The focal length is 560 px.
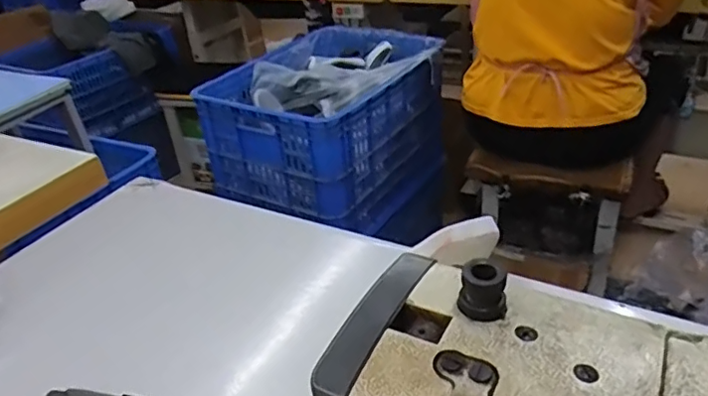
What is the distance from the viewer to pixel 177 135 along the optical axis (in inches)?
80.32

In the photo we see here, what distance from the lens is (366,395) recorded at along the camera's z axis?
0.178m

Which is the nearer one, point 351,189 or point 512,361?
point 512,361

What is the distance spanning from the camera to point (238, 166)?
4.555 feet

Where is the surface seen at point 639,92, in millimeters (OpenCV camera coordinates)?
(599, -221, 1164)

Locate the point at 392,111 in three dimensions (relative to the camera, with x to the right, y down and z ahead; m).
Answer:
(0.098, -0.222, 1.421)

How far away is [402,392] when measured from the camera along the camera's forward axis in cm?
17.7

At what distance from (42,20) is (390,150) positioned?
1862mm

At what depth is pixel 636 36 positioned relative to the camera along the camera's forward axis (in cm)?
113.1

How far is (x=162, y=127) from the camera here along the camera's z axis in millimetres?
2170

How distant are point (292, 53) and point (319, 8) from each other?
33.6 cm

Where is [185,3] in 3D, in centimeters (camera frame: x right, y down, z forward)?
(-70.1, -81.1, 230.8)

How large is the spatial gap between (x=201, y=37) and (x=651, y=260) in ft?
6.624

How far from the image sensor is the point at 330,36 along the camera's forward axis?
1.824 metres

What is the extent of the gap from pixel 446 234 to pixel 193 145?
5.624 feet

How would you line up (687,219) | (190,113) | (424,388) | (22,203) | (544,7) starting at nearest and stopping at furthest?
(424,388) < (22,203) < (544,7) < (687,219) < (190,113)

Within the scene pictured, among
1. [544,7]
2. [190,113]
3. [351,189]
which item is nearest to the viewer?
[544,7]

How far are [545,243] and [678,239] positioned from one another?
346mm

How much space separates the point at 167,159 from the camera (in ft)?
7.451

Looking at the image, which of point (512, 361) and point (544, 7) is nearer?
point (512, 361)

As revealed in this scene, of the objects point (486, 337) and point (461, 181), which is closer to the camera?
point (486, 337)

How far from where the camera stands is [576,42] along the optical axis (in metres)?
1.129

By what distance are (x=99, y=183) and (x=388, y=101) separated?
2.518 ft
